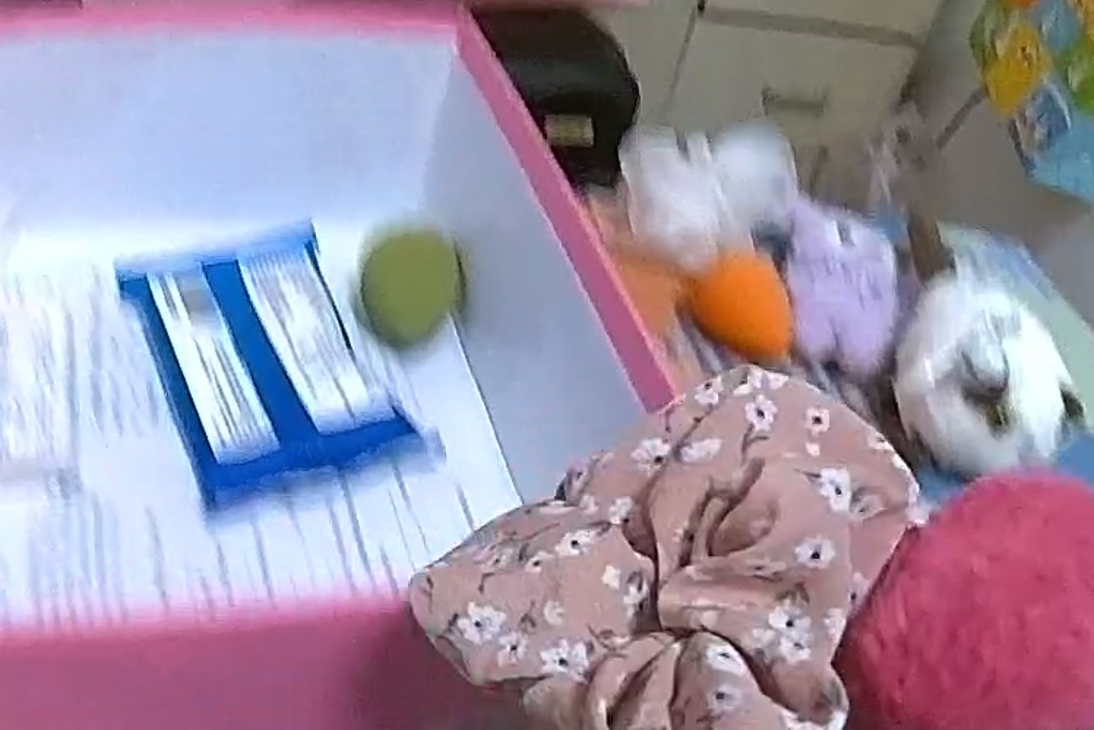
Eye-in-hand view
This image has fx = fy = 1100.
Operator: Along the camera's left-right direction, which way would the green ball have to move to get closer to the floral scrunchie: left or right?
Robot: Right.
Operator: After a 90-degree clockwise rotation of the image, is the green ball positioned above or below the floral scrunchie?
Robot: Above.
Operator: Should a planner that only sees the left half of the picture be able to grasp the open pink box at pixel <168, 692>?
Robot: Yes.
